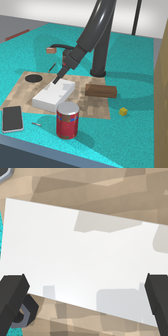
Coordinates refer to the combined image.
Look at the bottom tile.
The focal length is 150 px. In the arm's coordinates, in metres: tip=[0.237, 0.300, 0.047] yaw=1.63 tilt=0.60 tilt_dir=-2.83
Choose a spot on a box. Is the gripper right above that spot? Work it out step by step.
Box: pixel (99, 257)
Going straight down, the gripper lands at: (97, 267)
Error right in the picture ~ 0.002 m
Error up in the picture ~ 0.010 m
Picture right, in the arm's axes = (cos(yaw), sin(yaw)) = (cos(1.63), sin(1.63)) = (-0.059, 0.998)
Picture up, in the arm's axes = (-sin(yaw), cos(yaw)) = (-0.998, -0.059)
Move = error right * picture right + error up * picture up = 0.002 * (-0.059, 0.998) + 0.010 * (-0.998, -0.059) = (-0.010, 0.001) m
New position = tip + move = (0.237, 0.300) + (-0.010, 0.001) = (0.227, 0.301) m
Length of the move = sqrt((-0.010)**2 + 0.001**2) = 0.010 m
Lined up (within 0.02 m)? 0.010 < 0.02, so yes
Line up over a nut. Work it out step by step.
Nut: pixel (28, 312)
Going straight down, the gripper lands at: (97, 267)
Error right in the picture ~ -0.097 m
Error up in the picture ~ -0.067 m
Picture right, in the arm's axes = (cos(yaw), sin(yaw)) = (cos(1.63), sin(1.63)) = (-0.059, 0.998)
Picture up, in the arm's axes = (-sin(yaw), cos(yaw)) = (-0.998, -0.059)
Move = error right * picture right + error up * picture up = -0.097 * (-0.059, 0.998) + (-0.067) * (-0.998, -0.059) = (0.073, -0.093) m
New position = tip + move = (0.237, 0.300) + (0.073, -0.093) = (0.310, 0.207) m
Length of the move = sqrt(0.073**2 + (-0.093)**2) = 0.118 m
Lined up to begin with (within 0.02 m)? 0.118 >= 0.02, so no
